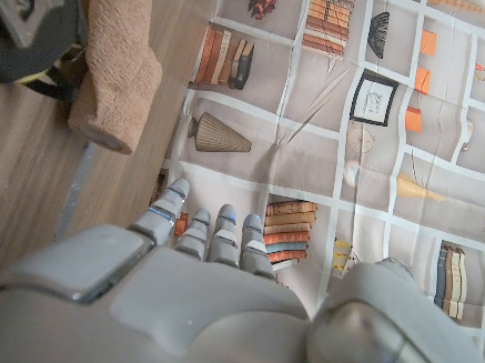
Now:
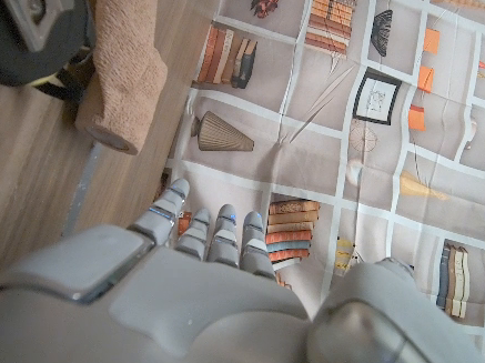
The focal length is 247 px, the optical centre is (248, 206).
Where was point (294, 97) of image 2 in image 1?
[291, 98]
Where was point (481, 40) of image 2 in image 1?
[477, 42]
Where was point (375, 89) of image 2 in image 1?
[372, 90]
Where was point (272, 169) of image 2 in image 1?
[269, 170]
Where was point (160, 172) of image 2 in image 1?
[156, 173]
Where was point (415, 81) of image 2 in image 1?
[412, 83]
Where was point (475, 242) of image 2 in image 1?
[472, 243]
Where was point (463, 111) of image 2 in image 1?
[459, 113]
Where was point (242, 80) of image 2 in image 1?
[239, 81]
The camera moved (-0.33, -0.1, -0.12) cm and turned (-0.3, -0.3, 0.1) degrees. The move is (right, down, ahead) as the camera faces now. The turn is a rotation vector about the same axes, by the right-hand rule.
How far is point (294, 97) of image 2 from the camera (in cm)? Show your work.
In image 1: (291, 98)
Lens distortion: small, but non-square pixels can throw off triangulation
Depth by eye ≈ 55.2 cm
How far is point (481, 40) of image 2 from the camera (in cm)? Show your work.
In image 1: (477, 42)
Lens distortion: small, but non-square pixels can throw off triangulation
Depth by eye ≈ 62.8 cm
